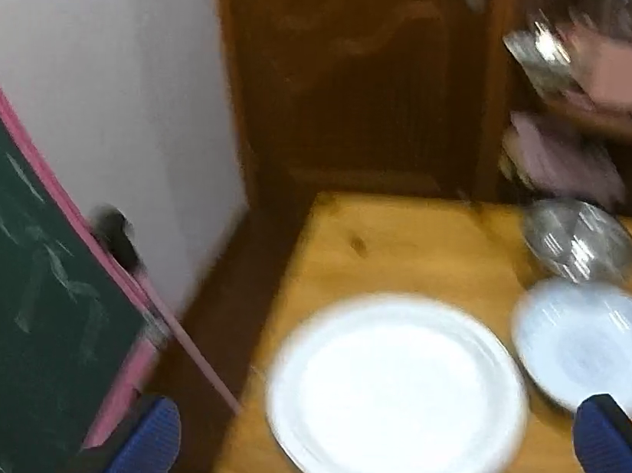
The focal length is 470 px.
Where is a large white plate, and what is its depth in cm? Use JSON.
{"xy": [397, 403], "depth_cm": 42.2}
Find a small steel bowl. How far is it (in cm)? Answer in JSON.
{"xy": [576, 241], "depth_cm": 57.1}
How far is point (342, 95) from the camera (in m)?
1.483
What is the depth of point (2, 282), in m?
0.434
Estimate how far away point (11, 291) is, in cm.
44.5
